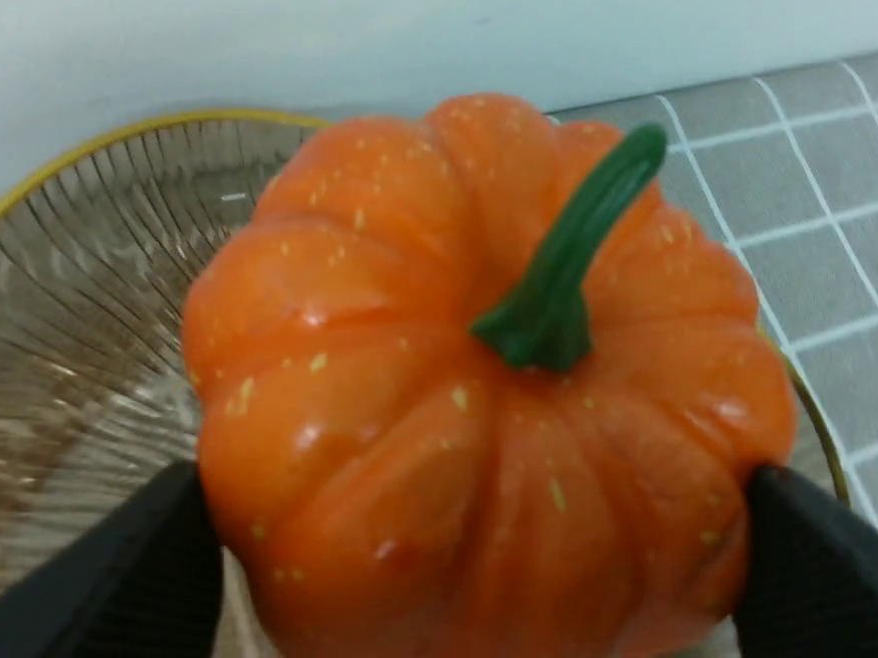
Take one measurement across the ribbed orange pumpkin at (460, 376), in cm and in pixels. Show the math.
Actual span ≈ 7.3 cm
Opposite edges: (189, 376), (787, 376)
Span in the image = 787 - 189 = 598 px
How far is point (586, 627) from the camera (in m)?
0.095
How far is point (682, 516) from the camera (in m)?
0.098
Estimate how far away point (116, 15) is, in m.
0.203
